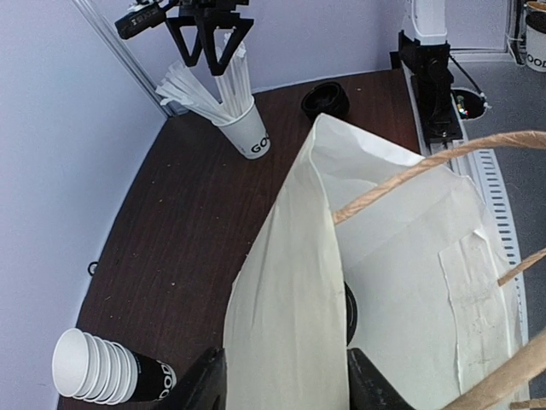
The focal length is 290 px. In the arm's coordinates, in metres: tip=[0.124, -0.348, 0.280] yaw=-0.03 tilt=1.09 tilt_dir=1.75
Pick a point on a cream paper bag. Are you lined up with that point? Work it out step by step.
Cream paper bag: at (454, 299)
Going straight down, the gripper lands at: (367, 379)
Offset right in the picture ≈ 0.121 m
Offset up in the picture ≈ 0.080 m
Picture right, in the arm's axes = (cos(yaw), sin(yaw)) = (cos(-0.03), sin(-0.03)) = (1.000, -0.030)
Picture up, in the arm's axes = (-sin(yaw), cos(yaw)) = (0.030, 1.000)
Move = offset right × picture right + offset up × picture up = 0.121 × (1.000, -0.030) + 0.080 × (0.030, 1.000) = (0.123, 0.076) m
Target = tip + move = (0.124, -0.348) + (0.123, 0.076) = (0.247, -0.272) m
Length of the move = √(0.123² + 0.076²) = 0.145 m
Lined up (within 0.02 m)? 0.145 ≥ 0.02, so no
